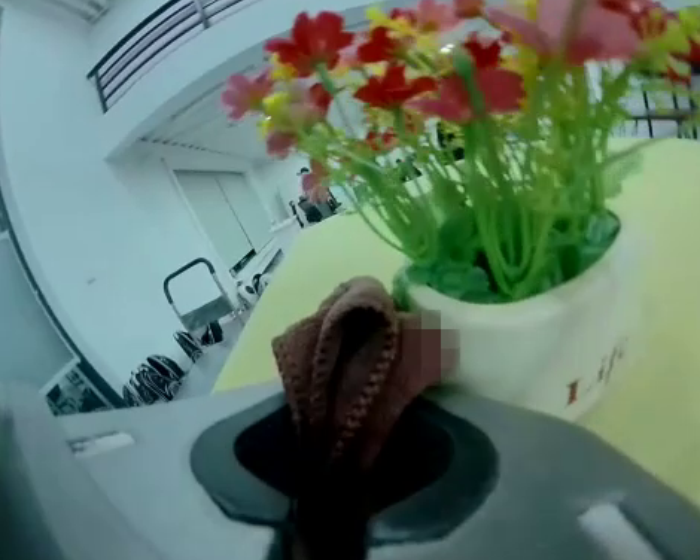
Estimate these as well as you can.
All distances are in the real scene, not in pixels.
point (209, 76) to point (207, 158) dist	2.76 meters
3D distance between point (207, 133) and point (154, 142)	0.97 meters
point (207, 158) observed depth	3.70 meters
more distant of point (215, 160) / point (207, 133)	point (215, 160)
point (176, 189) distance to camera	2.71 meters
